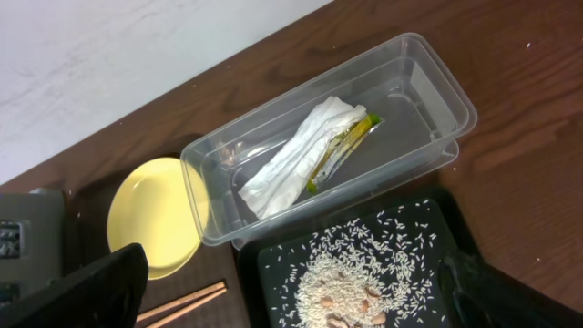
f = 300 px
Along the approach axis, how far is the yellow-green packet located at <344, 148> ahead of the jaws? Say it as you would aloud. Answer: twenty-nine centimetres
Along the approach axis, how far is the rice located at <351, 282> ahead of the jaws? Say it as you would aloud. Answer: twenty centimetres
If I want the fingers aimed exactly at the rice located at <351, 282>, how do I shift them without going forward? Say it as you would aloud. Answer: eight centimetres to the right; twenty-two centimetres down
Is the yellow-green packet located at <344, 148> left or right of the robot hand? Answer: right
